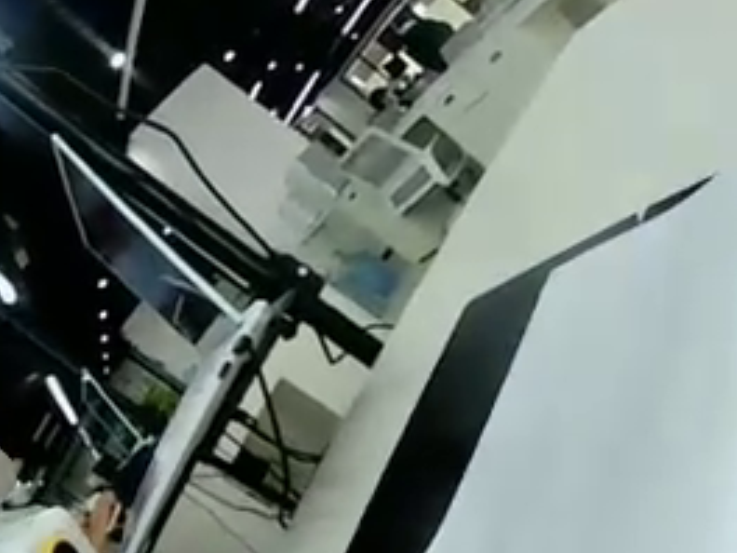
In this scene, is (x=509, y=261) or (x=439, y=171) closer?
(x=509, y=261)

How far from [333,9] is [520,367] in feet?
18.465

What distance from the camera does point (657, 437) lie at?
0.186 metres

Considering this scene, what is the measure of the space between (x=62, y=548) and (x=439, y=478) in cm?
20.7

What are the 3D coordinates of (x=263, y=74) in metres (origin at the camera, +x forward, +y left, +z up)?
(5.390, 1.043, 1.943)

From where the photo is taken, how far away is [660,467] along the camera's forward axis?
0.570ft

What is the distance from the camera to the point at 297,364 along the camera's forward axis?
6.541 feet

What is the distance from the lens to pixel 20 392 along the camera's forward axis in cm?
153.9

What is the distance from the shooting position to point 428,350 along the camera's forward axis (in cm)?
48.6

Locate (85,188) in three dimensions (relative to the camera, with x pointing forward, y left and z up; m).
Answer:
(0.503, 0.265, 0.088)

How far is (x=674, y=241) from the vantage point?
26.1cm

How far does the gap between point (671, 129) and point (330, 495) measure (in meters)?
0.385

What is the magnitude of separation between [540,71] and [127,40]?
284.8 centimetres

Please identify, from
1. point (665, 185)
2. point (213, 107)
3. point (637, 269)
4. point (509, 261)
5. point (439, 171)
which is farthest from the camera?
point (213, 107)

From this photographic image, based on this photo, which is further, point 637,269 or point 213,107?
point 213,107

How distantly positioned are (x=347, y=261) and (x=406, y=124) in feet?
4.038

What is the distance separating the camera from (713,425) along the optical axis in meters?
0.163

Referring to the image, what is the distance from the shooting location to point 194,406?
0.504 meters

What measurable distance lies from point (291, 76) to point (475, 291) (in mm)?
5363

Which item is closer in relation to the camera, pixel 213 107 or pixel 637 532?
pixel 637 532

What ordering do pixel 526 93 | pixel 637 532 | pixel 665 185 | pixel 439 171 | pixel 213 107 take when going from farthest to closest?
pixel 213 107
pixel 439 171
pixel 526 93
pixel 665 185
pixel 637 532

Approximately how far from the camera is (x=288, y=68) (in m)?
5.396

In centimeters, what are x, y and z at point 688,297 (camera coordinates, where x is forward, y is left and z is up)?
(22.3, -13.4, -0.6)
